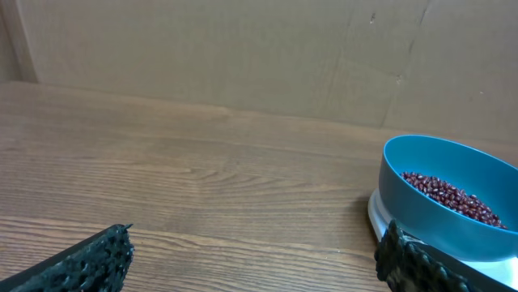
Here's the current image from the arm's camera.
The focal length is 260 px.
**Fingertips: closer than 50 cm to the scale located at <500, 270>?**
yep

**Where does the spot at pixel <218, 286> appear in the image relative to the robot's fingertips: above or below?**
below

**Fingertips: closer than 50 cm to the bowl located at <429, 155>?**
yep

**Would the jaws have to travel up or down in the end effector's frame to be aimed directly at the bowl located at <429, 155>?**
down

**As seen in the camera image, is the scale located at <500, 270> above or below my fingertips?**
below

